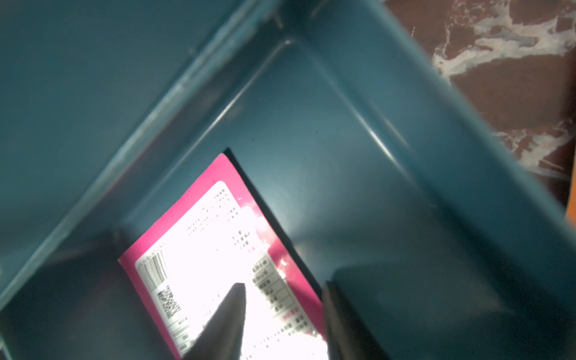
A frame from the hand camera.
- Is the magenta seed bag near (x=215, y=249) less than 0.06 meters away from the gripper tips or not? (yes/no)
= Yes
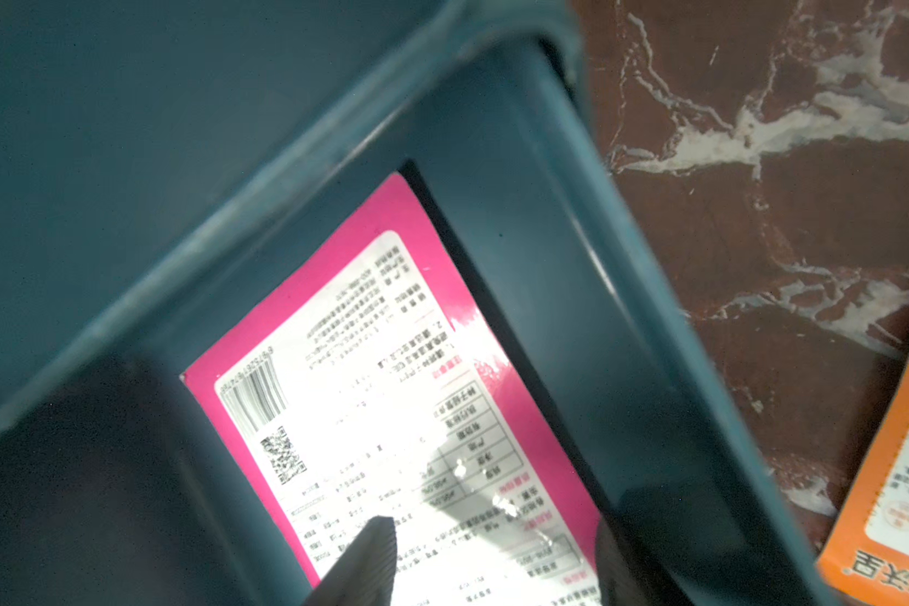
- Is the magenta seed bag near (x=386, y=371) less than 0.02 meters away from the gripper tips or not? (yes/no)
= No
